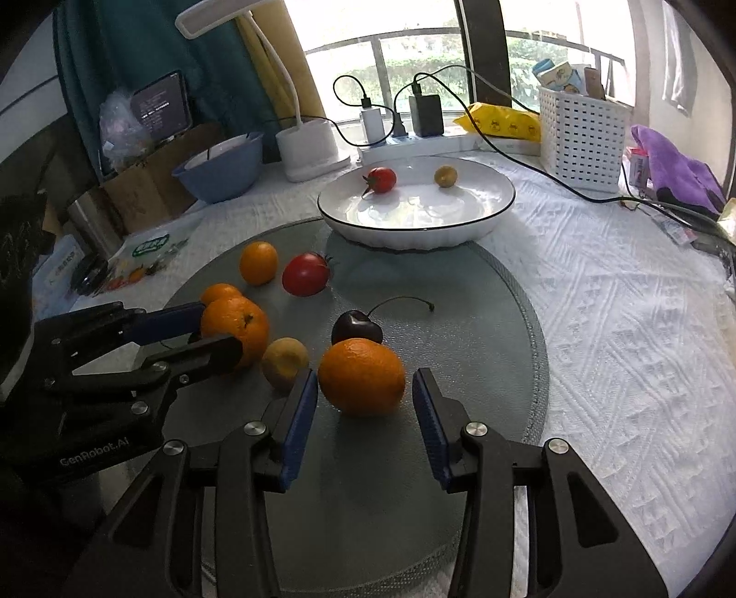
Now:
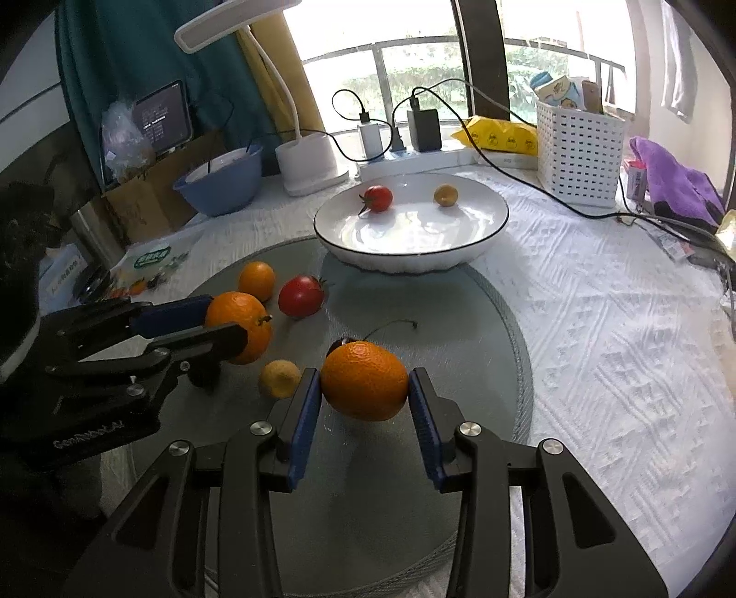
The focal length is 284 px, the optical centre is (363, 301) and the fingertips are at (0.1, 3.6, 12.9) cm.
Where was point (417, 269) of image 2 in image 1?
[425, 246]
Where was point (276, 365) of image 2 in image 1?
[281, 344]
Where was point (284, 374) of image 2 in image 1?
[289, 352]
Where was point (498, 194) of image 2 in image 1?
[503, 176]
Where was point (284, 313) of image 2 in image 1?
[289, 293]
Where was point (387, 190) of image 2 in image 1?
[391, 171]
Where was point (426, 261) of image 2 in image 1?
[433, 238]
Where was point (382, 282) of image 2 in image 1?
[389, 258]
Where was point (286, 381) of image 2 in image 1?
[292, 359]
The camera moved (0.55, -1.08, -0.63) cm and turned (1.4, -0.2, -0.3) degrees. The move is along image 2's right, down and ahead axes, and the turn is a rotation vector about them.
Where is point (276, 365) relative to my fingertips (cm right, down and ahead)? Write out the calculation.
Match in image 1: (281, 344)
Lens distortion: too large to triangulate
Depth by eye ≈ 15.2 cm
Right of the camera ≈ -4.9 cm
Down from the camera ≈ 3.7 cm
Offset = (right, down, depth) - fingertips = (-4.9, 3.7, 15.2) - (0.1, 3.6, 12.9) = (-5.0, 0.1, 2.3) cm
If I closed now, would that point be between the fingertips? no
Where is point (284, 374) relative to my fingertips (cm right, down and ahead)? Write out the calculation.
Match in image 1: (289, 352)
Lens distortion: too large to triangulate
Depth by eye ≈ 14.9 cm
Right of the camera ≈ -4.4 cm
Down from the camera ≈ 4.1 cm
Offset = (right, down, depth) - fingertips = (-4.4, 4.1, 14.9) - (0.1, 3.6, 12.9) = (-4.5, 0.5, 2.0) cm
If I closed now, would that point be between the fingertips? no
